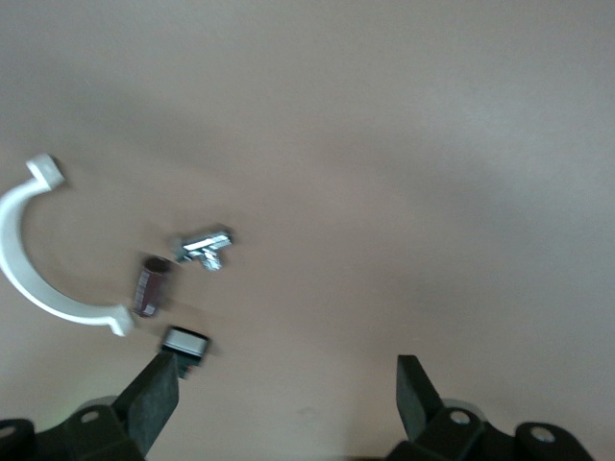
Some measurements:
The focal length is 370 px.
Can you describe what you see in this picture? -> A few small objects, including a white curved piece, a dark brown cylinder, a shiny metal fitting and a small dark part with a pale face, lie on a plain greyish-beige surface, with black gripper fingers at the bottom edge.
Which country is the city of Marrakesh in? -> Morocco
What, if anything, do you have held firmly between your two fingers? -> nothing between the fingers
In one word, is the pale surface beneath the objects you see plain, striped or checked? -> plain
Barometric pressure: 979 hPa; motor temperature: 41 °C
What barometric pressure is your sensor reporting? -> The barometric pressure is 979 hPa.
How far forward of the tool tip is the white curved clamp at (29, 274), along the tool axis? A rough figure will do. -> 23 centimeters
